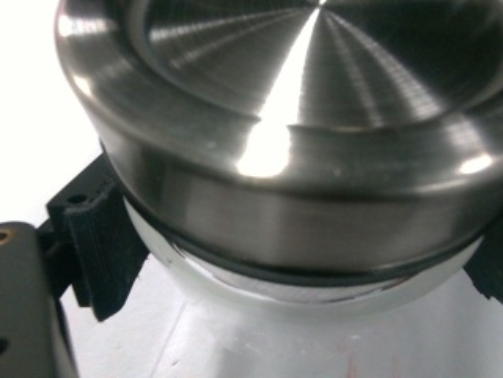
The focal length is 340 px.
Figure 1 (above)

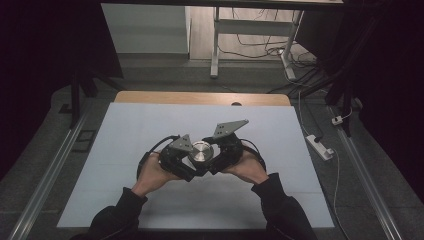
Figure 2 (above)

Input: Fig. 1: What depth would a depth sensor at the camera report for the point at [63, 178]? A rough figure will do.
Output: 23 cm.
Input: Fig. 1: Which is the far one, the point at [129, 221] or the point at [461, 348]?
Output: The point at [461, 348].
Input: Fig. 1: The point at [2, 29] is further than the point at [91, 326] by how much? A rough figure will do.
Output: 12 cm.
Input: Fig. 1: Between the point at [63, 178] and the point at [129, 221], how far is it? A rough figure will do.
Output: 17 cm.
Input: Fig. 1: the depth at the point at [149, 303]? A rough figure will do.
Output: 19 cm.
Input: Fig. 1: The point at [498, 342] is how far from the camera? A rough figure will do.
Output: 17 cm.
